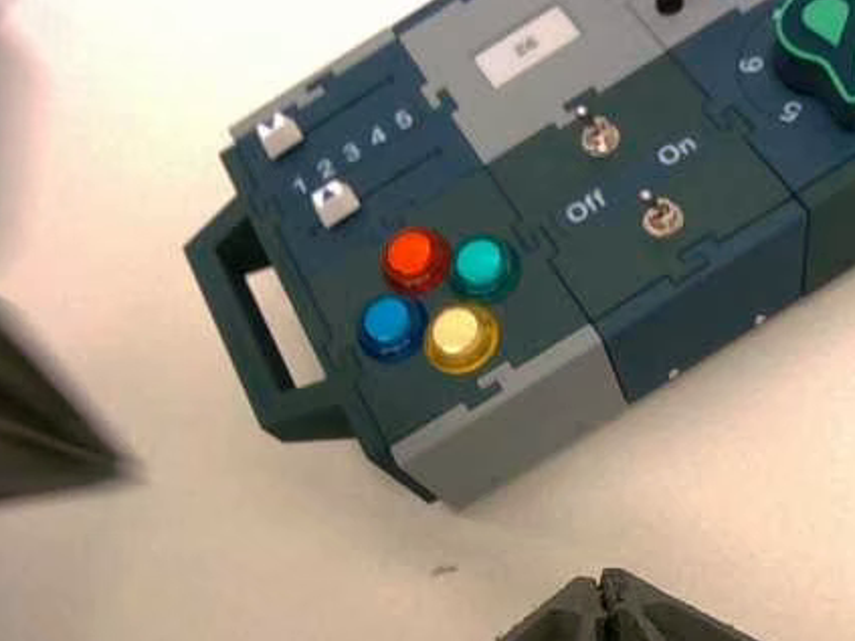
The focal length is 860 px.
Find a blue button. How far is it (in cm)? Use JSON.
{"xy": [393, 322], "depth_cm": 37.3}
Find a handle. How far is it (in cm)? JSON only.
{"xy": [296, 411], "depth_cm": 38.5}
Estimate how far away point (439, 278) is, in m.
0.384
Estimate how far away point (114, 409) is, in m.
0.521
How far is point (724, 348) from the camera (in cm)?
44.0
